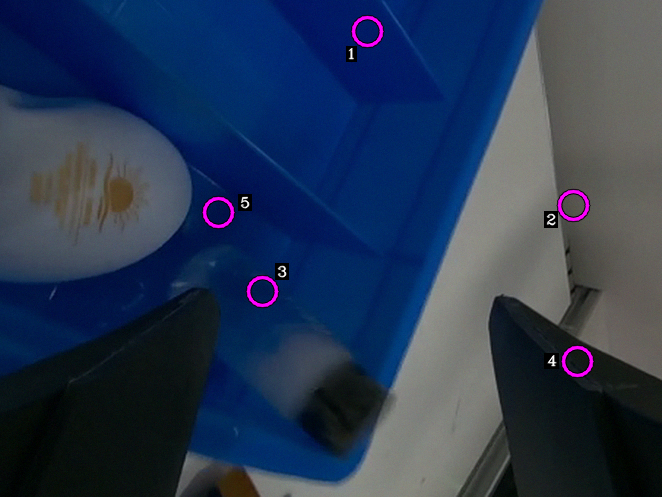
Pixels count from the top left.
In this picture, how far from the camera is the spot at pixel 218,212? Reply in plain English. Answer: The estimated depth of the spot at pixel 218,212 from the camera is 25.1 centimetres.
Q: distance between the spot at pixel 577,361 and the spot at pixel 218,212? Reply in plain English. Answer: From the spot at pixel 577,361 to the spot at pixel 218,212 it is 18.4 centimetres.
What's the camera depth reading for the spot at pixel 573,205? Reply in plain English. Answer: In camera coordinates, the spot at pixel 573,205 has a depth of 60.8 centimetres.
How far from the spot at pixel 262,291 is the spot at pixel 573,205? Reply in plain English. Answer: The 3D distance between the spot at pixel 573,205 and the spot at pixel 262,291 comes to 48.9 centimetres.
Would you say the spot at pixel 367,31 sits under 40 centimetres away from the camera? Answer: yes
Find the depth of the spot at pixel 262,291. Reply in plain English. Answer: The camera depth at the spot at pixel 262,291 is 22.0 centimetres.
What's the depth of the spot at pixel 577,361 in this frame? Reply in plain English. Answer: The distance from the camera to the spot at pixel 577,361 comes out to 9.4 centimetres.
